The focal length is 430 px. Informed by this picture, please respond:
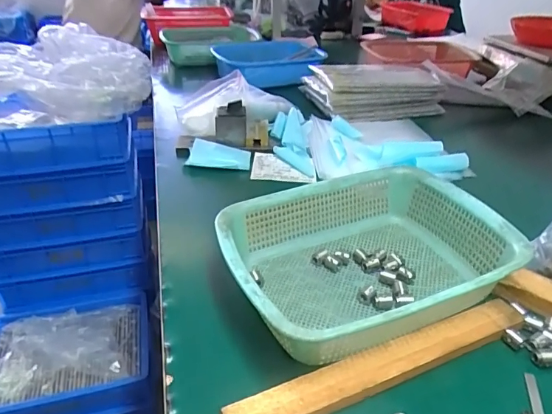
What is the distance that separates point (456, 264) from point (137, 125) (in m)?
1.54

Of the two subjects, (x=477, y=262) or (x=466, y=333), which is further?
(x=477, y=262)

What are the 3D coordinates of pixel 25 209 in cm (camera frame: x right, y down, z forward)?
(-59.5, 0.5, 102.9)

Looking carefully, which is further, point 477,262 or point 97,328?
point 97,328

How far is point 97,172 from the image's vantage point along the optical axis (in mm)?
1019

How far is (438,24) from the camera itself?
160.2 cm

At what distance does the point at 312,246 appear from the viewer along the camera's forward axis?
570 millimetres

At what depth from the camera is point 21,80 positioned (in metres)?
0.89

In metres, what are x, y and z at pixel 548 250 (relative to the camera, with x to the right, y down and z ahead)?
(0.308, 0.049, 0.490)

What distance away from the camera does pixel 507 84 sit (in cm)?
97.1

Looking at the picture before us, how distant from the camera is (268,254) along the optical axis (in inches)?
21.13

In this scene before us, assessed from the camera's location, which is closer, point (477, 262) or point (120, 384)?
point (477, 262)

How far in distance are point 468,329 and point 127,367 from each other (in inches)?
33.05

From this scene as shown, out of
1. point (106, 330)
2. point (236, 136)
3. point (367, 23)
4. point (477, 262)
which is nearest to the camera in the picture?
point (477, 262)

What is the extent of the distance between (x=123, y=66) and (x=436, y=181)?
839 millimetres

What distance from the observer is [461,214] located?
516 millimetres

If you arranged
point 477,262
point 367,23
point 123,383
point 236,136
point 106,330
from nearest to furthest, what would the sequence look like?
point 477,262
point 236,136
point 123,383
point 106,330
point 367,23

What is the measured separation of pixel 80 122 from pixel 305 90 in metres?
0.52

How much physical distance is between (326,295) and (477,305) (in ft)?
0.53

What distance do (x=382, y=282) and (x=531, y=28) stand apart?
90.7 centimetres

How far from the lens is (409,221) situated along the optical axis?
58.9 centimetres

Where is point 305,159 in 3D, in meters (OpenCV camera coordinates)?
(0.053, -0.087, 0.783)

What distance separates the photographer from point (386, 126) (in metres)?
0.95
